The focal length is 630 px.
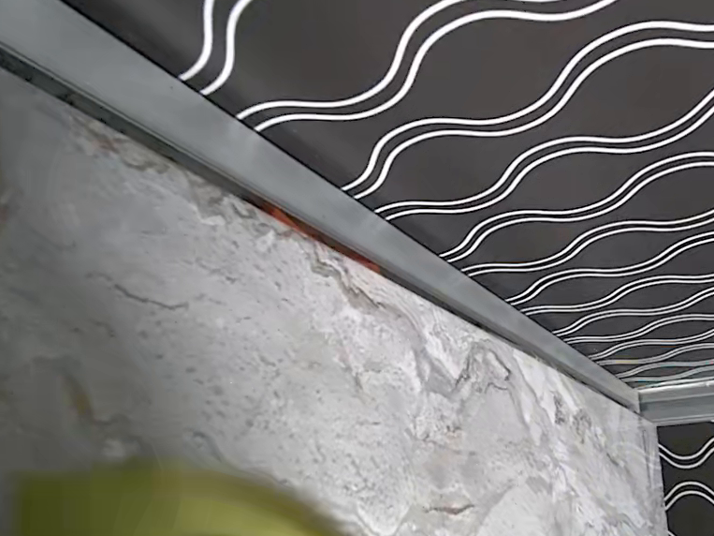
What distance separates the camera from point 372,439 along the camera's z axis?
0.719 feet

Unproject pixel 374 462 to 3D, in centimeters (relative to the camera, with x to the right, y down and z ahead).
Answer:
(0.8, 6.4, 21.8)

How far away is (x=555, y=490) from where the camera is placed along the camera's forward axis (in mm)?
342

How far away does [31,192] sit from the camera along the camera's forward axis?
0.145 meters

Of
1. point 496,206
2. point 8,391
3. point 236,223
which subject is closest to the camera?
point 8,391

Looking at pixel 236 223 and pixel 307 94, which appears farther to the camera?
pixel 307 94

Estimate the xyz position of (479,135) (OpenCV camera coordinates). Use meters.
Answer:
(0.049, -0.047, 0.240)

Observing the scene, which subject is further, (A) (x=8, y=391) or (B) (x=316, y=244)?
(B) (x=316, y=244)

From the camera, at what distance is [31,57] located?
0.513ft

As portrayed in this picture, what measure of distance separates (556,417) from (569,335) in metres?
0.086

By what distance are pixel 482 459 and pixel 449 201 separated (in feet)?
0.366

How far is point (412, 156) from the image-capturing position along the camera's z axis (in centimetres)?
25.4

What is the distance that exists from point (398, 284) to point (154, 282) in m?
0.119

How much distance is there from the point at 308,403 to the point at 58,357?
7.7 centimetres

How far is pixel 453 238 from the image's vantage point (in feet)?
1.021

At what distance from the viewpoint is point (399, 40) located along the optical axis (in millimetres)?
201

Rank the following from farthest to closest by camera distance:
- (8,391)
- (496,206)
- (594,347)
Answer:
(594,347), (496,206), (8,391)

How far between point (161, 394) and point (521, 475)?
0.705 ft

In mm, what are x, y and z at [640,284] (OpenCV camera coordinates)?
(173, 9, 361)

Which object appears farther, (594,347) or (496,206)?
(594,347)

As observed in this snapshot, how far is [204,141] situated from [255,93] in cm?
3.1

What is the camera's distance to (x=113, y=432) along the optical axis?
0.482 ft

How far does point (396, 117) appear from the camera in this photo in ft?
0.763
